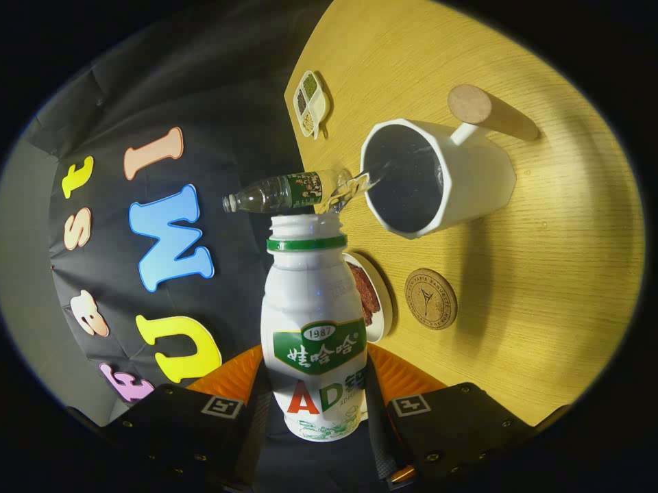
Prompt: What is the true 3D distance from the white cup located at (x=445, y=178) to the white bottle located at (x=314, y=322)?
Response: approx. 10.5 cm

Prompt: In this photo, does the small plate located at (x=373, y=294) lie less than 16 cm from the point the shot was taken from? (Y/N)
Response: N

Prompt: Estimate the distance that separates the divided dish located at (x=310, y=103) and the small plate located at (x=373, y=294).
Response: approx. 46.4 cm

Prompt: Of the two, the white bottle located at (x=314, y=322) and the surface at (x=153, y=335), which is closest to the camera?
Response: the white bottle located at (x=314, y=322)

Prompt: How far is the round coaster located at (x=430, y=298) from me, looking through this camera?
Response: approx. 27.0 cm

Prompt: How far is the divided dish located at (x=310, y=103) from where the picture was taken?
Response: approx. 37.0 cm

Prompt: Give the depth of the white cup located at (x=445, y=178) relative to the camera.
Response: approx. 10.1 cm

